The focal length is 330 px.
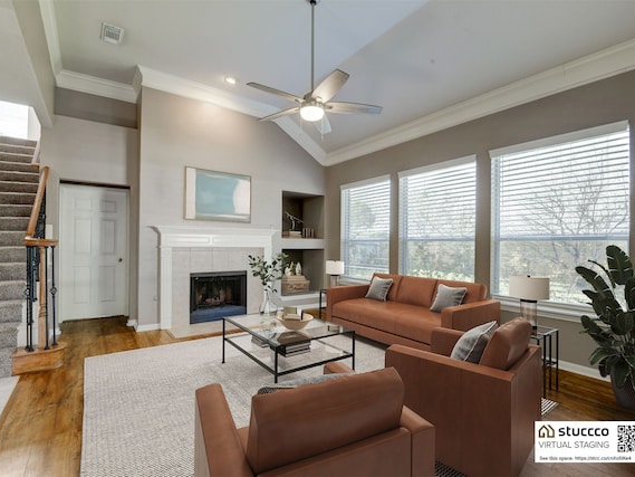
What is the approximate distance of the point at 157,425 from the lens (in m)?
2.33

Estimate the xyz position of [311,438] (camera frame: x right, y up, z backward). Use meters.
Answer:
(-0.02, -0.64, -1.06)

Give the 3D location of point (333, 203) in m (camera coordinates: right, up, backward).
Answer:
(0.31, 0.69, -6.67)

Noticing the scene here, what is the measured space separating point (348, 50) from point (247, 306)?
4030mm

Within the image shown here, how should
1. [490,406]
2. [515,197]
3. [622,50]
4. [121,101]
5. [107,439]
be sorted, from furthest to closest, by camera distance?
[121,101], [515,197], [622,50], [107,439], [490,406]

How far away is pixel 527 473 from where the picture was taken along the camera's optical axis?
1.96 meters

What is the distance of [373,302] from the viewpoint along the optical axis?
4.51m

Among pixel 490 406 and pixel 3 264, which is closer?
pixel 490 406

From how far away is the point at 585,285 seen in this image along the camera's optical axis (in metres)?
3.41

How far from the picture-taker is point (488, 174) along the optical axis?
419 centimetres

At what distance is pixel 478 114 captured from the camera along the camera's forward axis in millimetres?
4299

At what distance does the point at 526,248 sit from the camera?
3.87 m

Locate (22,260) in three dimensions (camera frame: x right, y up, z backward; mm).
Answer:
(-3404, -257, -3790)

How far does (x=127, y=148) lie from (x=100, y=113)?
640 mm

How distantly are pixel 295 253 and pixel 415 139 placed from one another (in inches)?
136

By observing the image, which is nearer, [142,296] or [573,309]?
[573,309]

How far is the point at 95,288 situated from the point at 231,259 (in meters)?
2.08

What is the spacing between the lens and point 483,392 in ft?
5.70

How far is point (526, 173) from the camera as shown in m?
3.88

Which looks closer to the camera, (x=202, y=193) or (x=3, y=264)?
(x=3, y=264)

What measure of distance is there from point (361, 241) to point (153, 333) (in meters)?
3.62

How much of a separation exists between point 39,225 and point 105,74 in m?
2.33

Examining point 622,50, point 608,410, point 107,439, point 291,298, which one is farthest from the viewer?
point 291,298
